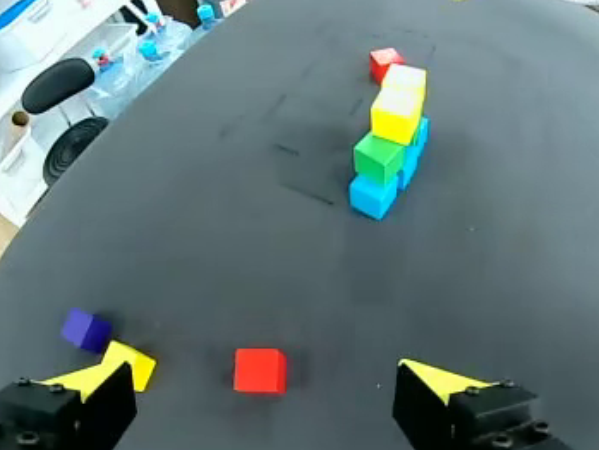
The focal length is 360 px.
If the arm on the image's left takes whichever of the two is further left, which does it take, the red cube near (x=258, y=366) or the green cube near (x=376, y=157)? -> the red cube
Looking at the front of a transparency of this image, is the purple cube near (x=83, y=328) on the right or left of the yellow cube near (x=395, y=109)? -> left
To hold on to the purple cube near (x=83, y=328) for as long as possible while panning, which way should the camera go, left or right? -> left
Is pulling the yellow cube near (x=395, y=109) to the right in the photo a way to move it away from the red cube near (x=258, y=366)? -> yes
